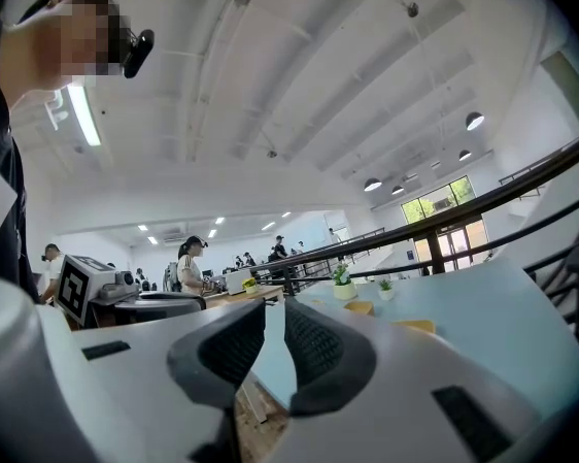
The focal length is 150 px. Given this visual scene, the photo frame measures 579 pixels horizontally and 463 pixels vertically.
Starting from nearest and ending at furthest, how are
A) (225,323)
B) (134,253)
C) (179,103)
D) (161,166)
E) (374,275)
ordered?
(225,323), (374,275), (179,103), (161,166), (134,253)

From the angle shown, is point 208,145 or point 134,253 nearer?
point 208,145

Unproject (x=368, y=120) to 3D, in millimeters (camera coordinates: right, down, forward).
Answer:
(2161, -2892, 3336)

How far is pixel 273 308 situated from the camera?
0.93 meters

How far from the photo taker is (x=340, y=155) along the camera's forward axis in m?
4.44

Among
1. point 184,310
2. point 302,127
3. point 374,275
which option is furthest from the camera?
point 302,127

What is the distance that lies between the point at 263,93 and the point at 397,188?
5.87 meters

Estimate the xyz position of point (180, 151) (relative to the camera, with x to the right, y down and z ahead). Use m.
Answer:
(-2.061, -1.531, 2.309)

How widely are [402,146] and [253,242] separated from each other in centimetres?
652.4

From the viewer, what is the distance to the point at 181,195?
8.162ft

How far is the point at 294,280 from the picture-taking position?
1.67 metres

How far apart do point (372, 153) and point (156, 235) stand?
8414mm

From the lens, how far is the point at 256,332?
0.08m

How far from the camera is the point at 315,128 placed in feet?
10.76

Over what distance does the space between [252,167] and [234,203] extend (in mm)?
1160

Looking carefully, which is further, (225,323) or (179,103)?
(179,103)

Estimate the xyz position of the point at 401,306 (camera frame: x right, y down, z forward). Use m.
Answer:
(0.414, 0.279, 0.486)

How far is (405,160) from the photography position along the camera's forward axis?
4.75m

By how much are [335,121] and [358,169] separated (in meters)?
2.36

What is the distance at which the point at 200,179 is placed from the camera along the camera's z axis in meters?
2.77

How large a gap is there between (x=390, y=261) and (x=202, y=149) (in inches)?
292.23

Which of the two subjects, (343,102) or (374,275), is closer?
(374,275)

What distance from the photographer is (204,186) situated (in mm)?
2800
